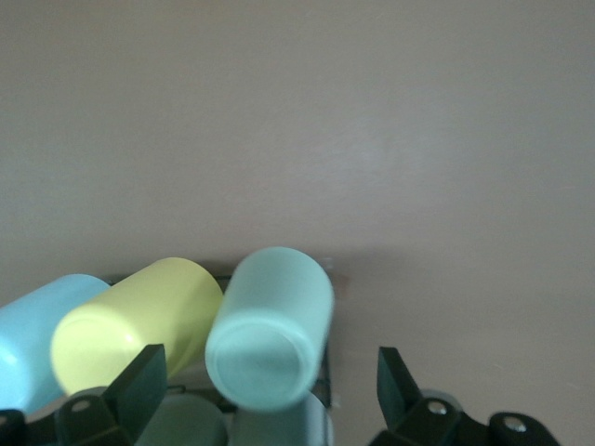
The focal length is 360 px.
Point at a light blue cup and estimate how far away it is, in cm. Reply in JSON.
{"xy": [37, 325], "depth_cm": 20.1}
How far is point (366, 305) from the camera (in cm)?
33.7
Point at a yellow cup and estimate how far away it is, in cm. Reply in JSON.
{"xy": [135, 325], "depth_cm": 18.4}
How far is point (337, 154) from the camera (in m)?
0.331
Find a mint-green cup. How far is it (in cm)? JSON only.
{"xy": [271, 329], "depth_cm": 17.6}
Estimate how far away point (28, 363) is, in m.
0.187
